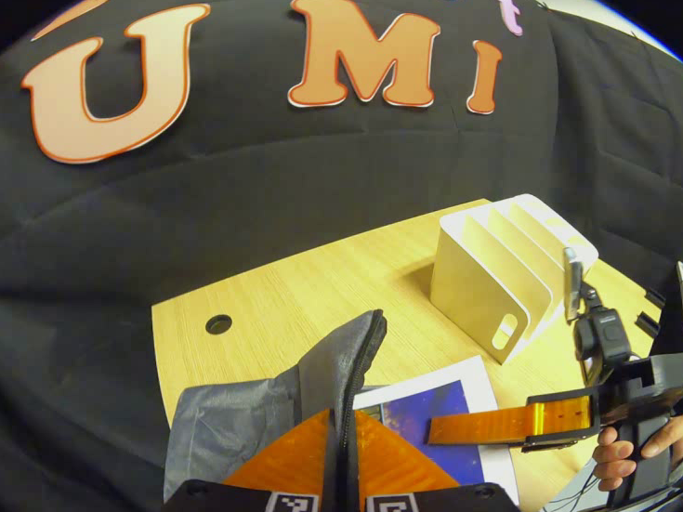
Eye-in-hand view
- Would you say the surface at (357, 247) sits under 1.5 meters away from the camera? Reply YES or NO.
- YES
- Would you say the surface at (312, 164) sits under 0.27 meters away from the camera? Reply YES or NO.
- NO
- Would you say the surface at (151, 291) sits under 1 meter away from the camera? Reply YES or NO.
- YES
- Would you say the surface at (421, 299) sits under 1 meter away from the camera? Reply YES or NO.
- YES
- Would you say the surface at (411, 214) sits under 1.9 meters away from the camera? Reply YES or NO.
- YES
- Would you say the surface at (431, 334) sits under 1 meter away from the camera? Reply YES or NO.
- YES
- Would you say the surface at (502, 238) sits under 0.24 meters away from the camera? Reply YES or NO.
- NO
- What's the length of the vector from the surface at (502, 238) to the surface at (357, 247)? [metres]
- 0.365 meters
